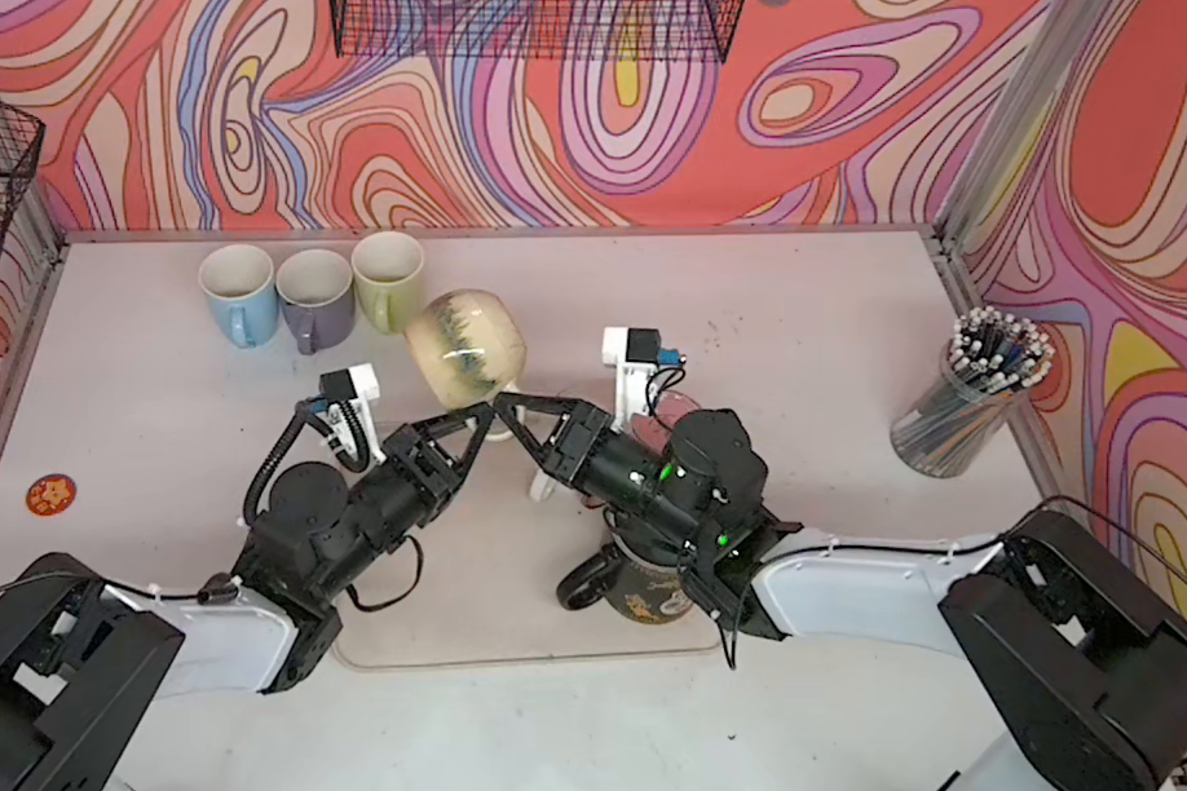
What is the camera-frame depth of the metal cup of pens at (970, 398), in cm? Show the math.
True size ≈ 19.3 cm
Opposite edges: (922, 476), (1019, 320)
Apparent size = √((1019 − 922)² + (476 − 320)²) = 184 px
Focal length ≈ 950 px
Distance = focal length × true size ÷ apparent size = 950 × 19.3 ÷ 184 = 99.6 cm
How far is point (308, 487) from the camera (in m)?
0.68
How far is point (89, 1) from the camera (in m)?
1.01
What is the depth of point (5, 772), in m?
0.44
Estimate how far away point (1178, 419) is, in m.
0.88
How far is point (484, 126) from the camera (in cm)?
115.4
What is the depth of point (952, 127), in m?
1.16
